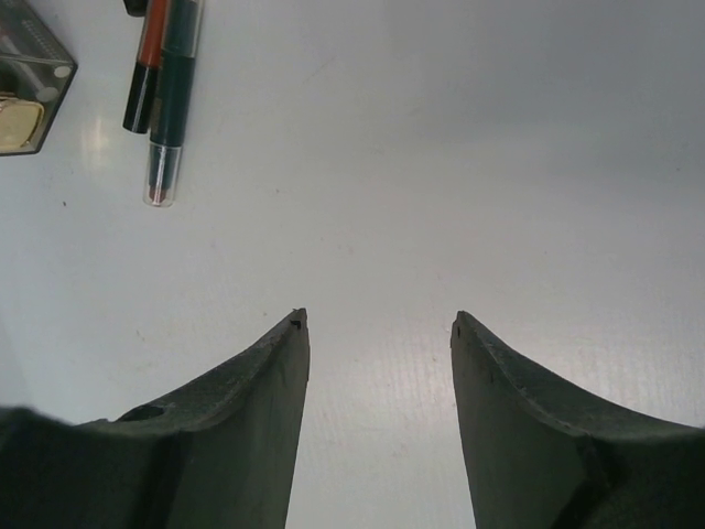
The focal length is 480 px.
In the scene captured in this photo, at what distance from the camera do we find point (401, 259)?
9.05 inches

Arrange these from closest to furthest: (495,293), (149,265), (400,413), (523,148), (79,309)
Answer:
(523,148)
(495,293)
(400,413)
(149,265)
(79,309)

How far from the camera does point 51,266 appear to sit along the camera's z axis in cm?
36.2

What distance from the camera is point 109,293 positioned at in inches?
13.36

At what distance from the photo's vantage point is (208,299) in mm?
297

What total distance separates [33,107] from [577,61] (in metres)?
0.30

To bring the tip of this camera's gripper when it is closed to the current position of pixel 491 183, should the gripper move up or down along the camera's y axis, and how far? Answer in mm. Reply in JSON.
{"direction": "up", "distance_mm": 52}

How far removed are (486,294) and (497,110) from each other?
81 millimetres

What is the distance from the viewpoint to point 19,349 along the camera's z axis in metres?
0.41

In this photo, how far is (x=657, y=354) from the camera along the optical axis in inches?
7.33

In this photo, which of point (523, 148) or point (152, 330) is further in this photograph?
point (152, 330)

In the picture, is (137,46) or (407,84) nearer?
(407,84)

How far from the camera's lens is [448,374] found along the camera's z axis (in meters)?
0.23

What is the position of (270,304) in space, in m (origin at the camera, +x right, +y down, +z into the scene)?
(-0.046, 0.023, 0.275)

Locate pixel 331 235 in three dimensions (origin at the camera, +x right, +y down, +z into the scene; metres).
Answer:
(-0.010, -0.015, 0.245)

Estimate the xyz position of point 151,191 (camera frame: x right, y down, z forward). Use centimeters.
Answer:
(-11.5, -4.2, 28.0)

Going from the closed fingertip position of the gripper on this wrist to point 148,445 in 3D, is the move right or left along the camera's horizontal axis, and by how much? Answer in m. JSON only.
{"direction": "left", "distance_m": 0.030}

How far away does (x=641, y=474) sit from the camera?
46 mm

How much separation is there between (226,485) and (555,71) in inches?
7.16

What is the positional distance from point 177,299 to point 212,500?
258mm

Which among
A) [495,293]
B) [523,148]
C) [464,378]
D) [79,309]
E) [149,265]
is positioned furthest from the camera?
[79,309]

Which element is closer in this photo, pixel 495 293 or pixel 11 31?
pixel 495 293

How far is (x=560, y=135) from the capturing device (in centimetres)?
18.4

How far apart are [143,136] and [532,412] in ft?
0.92

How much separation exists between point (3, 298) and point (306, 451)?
29.2 cm

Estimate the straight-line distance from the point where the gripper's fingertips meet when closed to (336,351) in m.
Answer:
0.12

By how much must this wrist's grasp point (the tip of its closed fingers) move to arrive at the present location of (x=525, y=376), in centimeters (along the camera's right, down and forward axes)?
(2.6, 0.5, -5.7)
